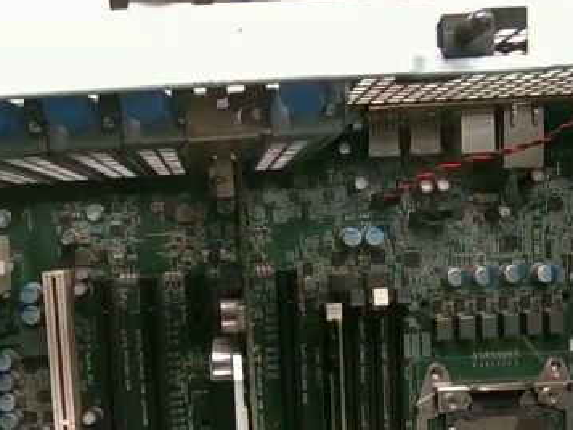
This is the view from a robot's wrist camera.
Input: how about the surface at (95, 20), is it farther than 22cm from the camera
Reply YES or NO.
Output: NO.
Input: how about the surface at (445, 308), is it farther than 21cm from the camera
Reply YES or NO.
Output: YES.
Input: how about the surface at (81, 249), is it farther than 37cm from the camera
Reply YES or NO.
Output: NO.
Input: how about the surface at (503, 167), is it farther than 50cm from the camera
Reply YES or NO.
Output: NO.
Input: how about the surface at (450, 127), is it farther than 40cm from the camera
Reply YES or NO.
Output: NO.
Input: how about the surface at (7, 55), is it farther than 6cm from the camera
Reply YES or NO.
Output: YES.
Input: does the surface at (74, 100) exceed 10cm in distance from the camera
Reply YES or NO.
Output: YES.
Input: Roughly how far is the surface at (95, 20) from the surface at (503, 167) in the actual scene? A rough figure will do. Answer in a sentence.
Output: As the crow flies, the surface at (95, 20) to the surface at (503, 167) is 19cm.
